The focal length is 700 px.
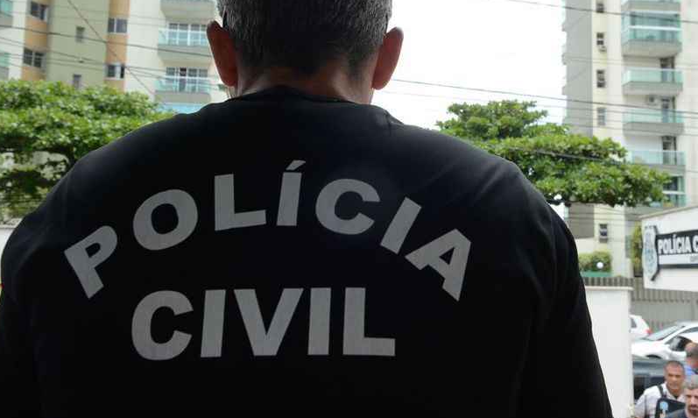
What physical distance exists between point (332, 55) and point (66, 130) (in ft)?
37.1

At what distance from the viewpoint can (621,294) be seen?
17.2 ft

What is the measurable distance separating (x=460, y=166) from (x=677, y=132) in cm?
2083

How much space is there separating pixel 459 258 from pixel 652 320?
1699 cm

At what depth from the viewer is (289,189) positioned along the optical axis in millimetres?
508

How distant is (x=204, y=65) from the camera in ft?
42.0

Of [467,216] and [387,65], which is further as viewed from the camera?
[387,65]

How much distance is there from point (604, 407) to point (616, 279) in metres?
18.3

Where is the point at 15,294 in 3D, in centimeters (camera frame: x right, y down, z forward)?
(-25, 6, 54)

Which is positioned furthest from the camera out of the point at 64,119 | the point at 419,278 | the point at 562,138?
the point at 562,138

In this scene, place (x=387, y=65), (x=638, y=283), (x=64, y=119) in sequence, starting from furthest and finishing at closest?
(x=638, y=283)
(x=64, y=119)
(x=387, y=65)

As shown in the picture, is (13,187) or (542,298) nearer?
(542,298)

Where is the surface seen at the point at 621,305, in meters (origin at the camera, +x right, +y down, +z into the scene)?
(2.09, 0.74, 5.21)

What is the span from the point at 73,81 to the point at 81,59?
0.71m

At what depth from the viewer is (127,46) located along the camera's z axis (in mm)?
15281

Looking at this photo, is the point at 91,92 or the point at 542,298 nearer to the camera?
the point at 542,298

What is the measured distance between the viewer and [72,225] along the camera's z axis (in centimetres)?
54

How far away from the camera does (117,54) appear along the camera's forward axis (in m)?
15.6

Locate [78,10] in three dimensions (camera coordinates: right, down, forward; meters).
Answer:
(-5.63, -4.14, 14.94)

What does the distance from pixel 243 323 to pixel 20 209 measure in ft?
37.9

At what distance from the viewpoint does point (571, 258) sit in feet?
1.78

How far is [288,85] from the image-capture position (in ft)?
1.88

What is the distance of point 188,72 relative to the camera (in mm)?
13561
